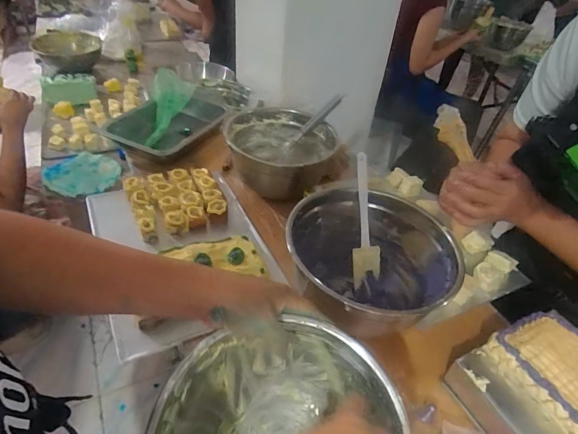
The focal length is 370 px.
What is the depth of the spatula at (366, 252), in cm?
58.5
